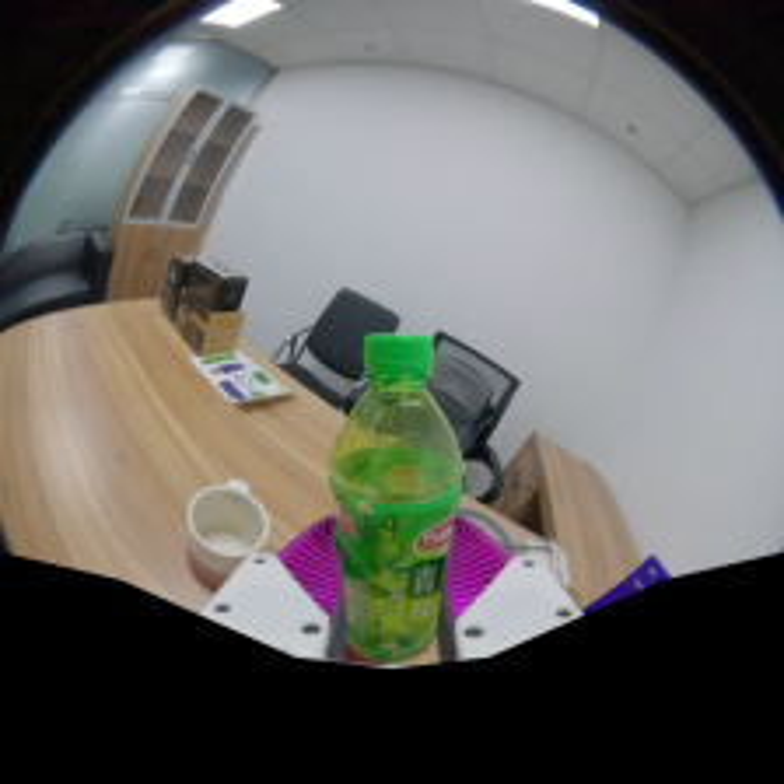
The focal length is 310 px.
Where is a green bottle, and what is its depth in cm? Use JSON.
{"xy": [397, 467], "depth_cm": 9.2}
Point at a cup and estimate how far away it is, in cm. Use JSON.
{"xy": [225, 523], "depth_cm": 24.7}
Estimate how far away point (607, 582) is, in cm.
44.6
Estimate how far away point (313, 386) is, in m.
1.432
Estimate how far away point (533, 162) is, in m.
1.155
